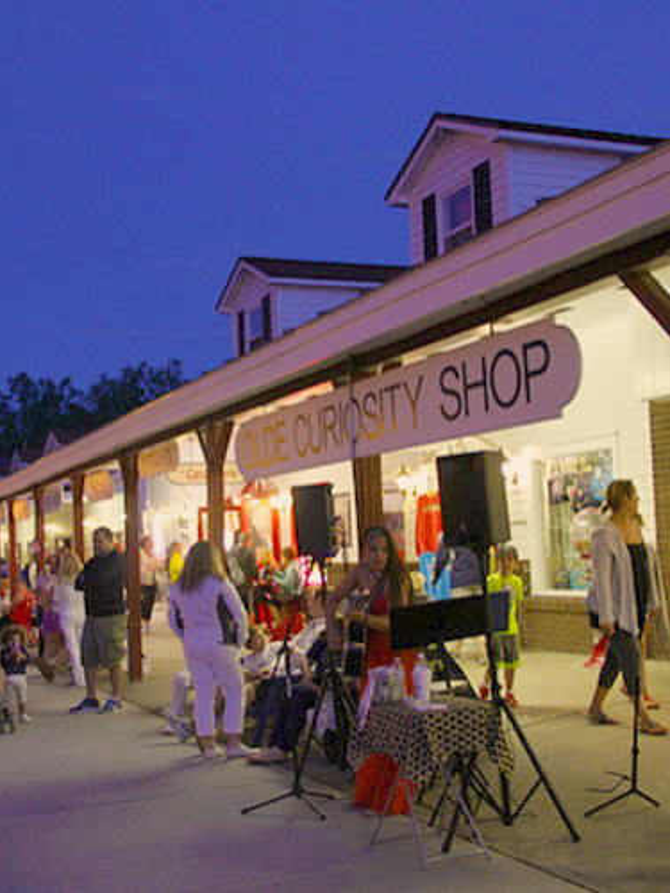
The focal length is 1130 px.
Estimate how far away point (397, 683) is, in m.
6.340
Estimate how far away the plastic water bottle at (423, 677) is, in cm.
625.8
